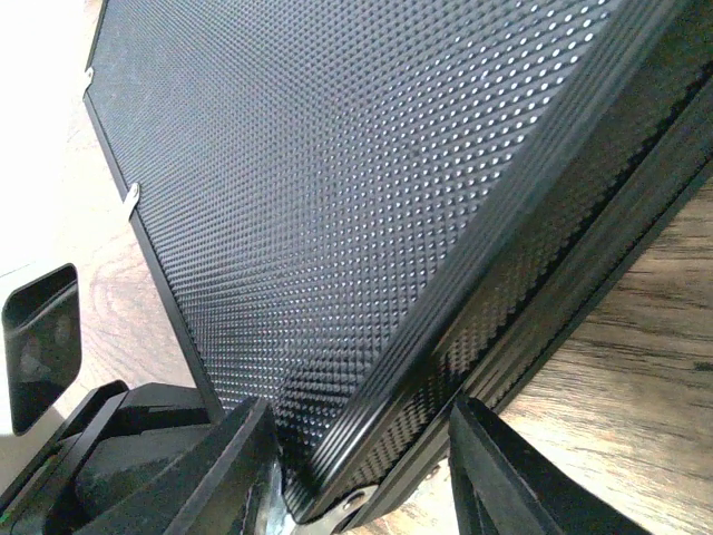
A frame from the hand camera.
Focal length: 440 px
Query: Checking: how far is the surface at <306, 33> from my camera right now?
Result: Roughly 10.7 cm
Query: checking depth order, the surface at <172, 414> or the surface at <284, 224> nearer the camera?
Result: The surface at <284, 224>
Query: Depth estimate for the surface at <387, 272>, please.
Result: Roughly 8.0 cm
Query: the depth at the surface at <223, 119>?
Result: Roughly 12.8 cm
